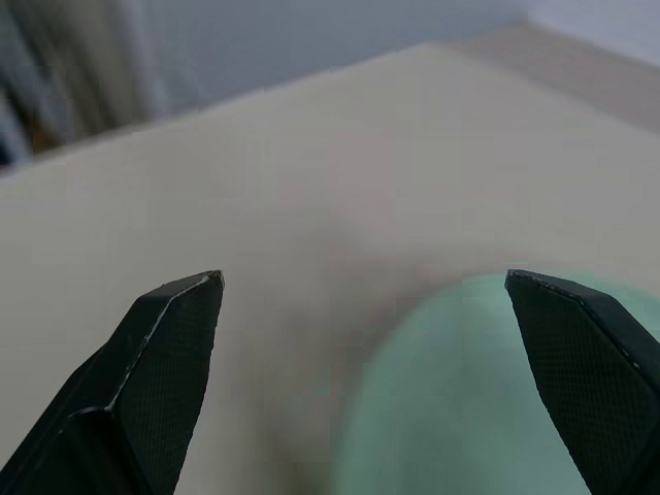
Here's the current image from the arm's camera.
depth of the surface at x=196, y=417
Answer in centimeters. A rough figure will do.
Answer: about 8 cm
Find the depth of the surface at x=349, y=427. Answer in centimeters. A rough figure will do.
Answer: about 14 cm
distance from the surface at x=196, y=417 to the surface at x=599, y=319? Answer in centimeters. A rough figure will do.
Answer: about 8 cm
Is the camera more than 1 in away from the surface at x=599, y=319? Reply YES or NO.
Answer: YES
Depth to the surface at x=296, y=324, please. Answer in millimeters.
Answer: about 161 mm
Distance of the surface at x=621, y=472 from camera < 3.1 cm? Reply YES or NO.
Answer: NO
